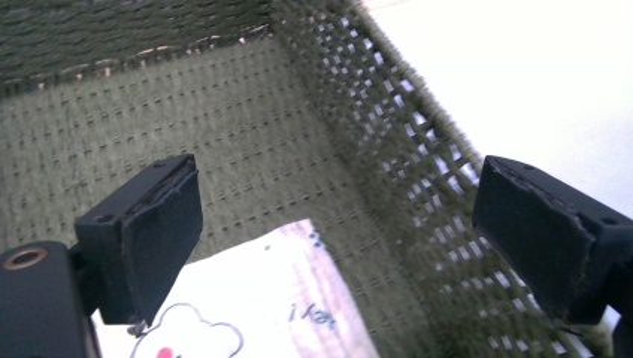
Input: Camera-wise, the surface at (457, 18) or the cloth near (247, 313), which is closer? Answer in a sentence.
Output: Between the surface at (457, 18) and the cloth near (247, 313), the one that comes first in depth is the cloth near (247, 313).
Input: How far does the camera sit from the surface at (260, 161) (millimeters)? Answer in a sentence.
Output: The distance from the camera to the surface at (260, 161) is 256 mm.
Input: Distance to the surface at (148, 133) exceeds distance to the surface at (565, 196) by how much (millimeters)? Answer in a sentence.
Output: Measured from the camera, the surface at (148, 133) sits behind the surface at (565, 196) by 186 mm.
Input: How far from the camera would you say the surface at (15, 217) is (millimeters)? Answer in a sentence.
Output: Along the camera's viewing axis, the surface at (15, 217) is 222 mm out.
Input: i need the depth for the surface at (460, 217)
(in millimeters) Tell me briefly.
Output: The depth of the surface at (460, 217) is 153 mm.
